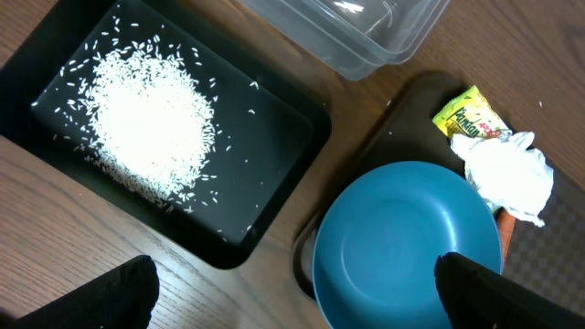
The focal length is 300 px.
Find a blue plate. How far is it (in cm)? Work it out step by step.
Location: (409, 215)
Opposite edges: (315, 245), (500, 245)
Size in the image = 500 - 315 = 185 px
True size ≈ 19.3 cm
Distance = focal length * true size / size in the image = 300 * 19.3 / 185 = 31.3 cm
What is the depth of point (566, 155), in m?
0.38
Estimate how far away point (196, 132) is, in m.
0.31
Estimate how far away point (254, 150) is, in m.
0.32
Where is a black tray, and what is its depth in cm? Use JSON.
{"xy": [277, 137], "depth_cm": 32.5}
